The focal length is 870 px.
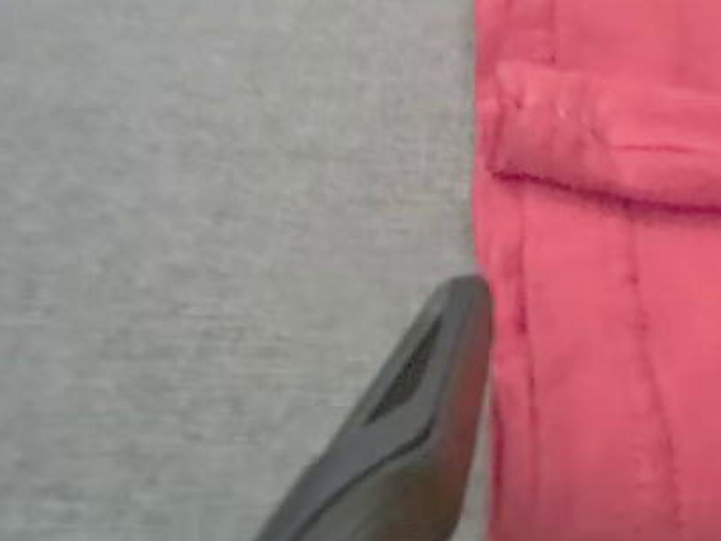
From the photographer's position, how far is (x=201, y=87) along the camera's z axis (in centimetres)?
18.5

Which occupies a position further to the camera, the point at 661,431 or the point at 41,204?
the point at 41,204

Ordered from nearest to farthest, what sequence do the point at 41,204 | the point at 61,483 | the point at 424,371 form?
the point at 424,371, the point at 61,483, the point at 41,204

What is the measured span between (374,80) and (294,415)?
3.19 inches

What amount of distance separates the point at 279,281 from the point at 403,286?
0.74 inches

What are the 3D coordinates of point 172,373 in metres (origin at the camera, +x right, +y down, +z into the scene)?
(-0.024, 0.014, 0.136)

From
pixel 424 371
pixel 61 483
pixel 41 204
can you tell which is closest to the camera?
pixel 424 371

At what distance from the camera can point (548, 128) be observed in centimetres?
14.5

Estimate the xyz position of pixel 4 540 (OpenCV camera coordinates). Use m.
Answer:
(-0.040, 0.032, 0.122)

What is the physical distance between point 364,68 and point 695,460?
11.4 cm

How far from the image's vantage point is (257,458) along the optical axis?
124 millimetres

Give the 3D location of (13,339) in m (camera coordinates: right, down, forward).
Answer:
(-0.047, 0.009, 0.144)

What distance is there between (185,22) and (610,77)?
94 mm

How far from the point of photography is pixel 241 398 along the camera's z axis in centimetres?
13.1

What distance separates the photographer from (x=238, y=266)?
0.149 m

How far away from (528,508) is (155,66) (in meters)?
0.126

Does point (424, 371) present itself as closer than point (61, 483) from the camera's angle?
Yes

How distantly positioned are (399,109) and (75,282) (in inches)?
2.50

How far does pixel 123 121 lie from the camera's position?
0.587 ft

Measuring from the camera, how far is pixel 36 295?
149 mm

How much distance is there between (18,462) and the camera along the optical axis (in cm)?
12.9

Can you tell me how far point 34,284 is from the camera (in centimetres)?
15.1
